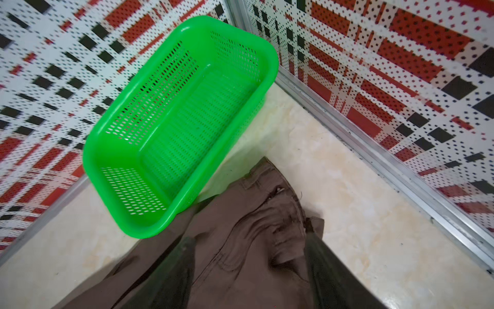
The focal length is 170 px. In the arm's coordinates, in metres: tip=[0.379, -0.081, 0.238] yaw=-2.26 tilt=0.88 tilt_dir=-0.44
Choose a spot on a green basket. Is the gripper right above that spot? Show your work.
Green basket: at (167, 132)
Going straight down, the gripper lands at: (283, 235)
Gap right in the image ≈ -0.272 m
Gap up in the image ≈ 0.210 m
Image right, in the arm's axes = (cos(yaw), sin(yaw)) = (cos(-2.26), sin(-2.26)) = (-0.636, -0.772)
Image up, in the arm's axes = (-sin(yaw), cos(yaw)) = (0.772, -0.636)
Move = gap right * image right + gap up * image up = -0.272 * (-0.636, -0.772) + 0.210 * (0.772, -0.636) = (0.335, 0.076) m
New position = tip + move = (0.379, -0.081) + (0.335, 0.076) = (0.714, -0.005) m
Distance to move = sqrt(0.335^2 + 0.076^2) = 0.344 m
Lined up (within 0.02 m)? 0.344 >= 0.02, so no
